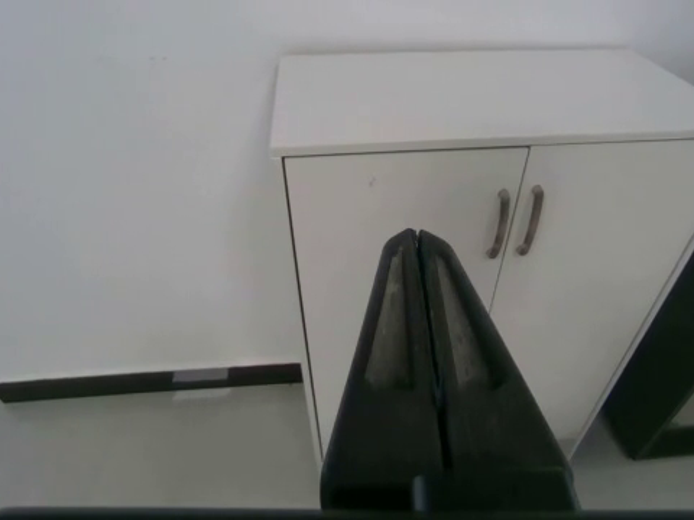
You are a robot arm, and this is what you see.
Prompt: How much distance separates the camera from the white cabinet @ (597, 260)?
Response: 547 mm

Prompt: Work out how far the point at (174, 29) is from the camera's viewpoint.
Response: 598 mm

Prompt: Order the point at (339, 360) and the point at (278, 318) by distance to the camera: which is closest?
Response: The point at (339, 360)

